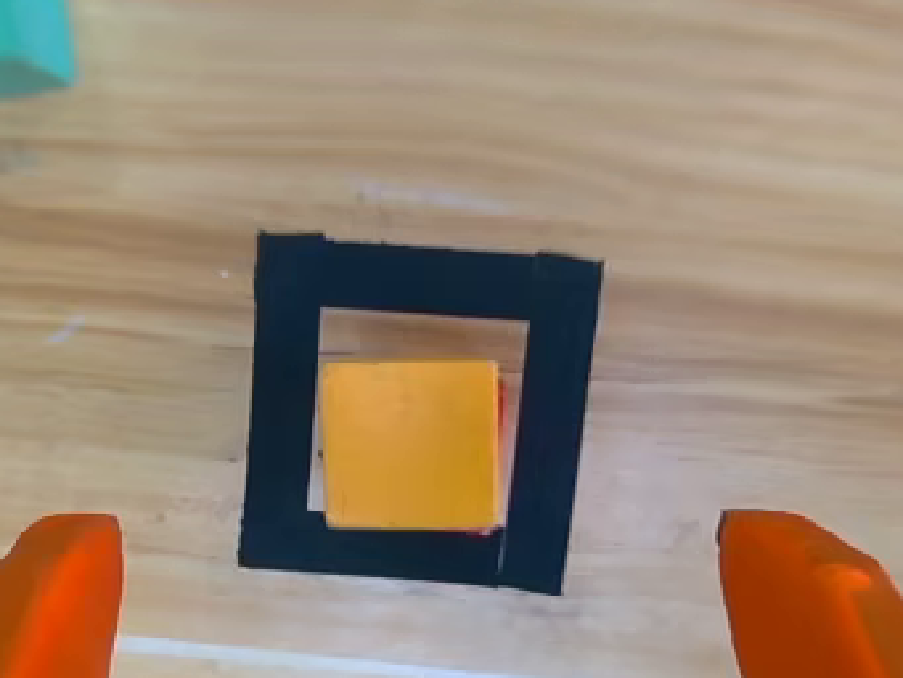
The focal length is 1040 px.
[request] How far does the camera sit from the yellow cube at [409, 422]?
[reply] 9.3 inches
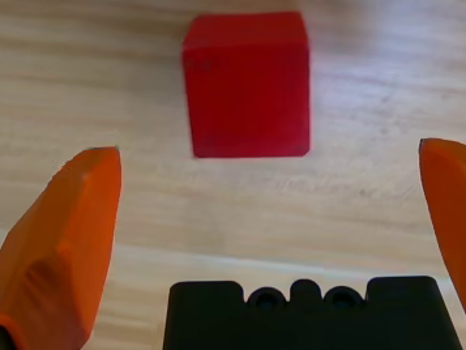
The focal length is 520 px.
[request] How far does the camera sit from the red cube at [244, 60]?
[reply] 6.2 inches
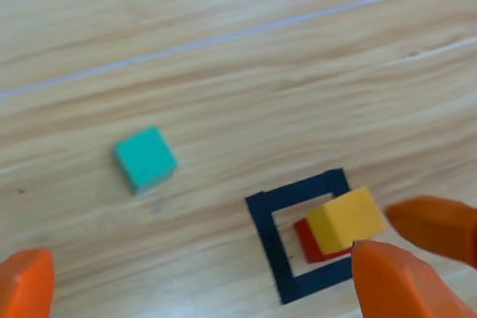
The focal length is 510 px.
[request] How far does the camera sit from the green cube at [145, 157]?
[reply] 16.4 inches
